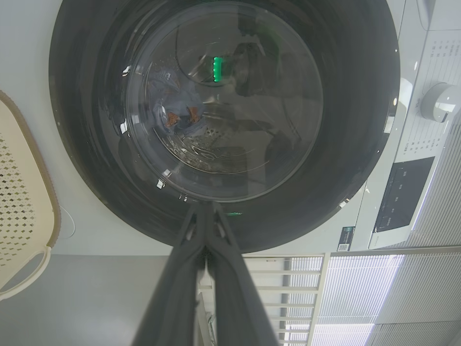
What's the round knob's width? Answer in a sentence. I'd say 5.3 centimeters.
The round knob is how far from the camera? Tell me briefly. About 32.7 centimeters.
